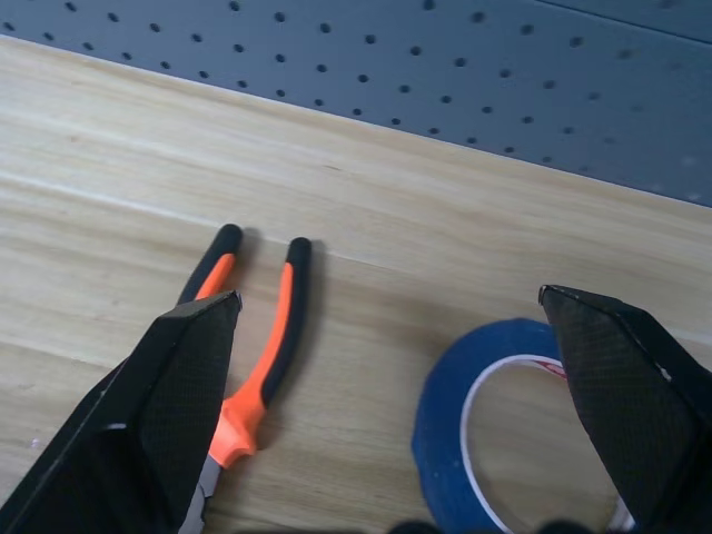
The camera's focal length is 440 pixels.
What distance is there between the orange-and-black pliers at (239,423) and pixel (386,160)?
=> 16.8 cm
Checking: how far is the orange-and-black pliers at (239,423) from my camera right now?
=> 15.9 cm
Which is the closer of the two, the blue tape at (446,446) or pixel (672,343)?
=> pixel (672,343)
What depth would a depth sensor at the camera report for pixel (545,190)?
=> 26.7 cm
For this image, is the camera closer to pixel (149,332) or not, when compared with pixel (80,127)?
=> yes
Tell me if pixel (324,328) is nearer to the camera than 9 cm.
=> no
is pixel (47,36) closer than 60 cm to the camera
=> yes
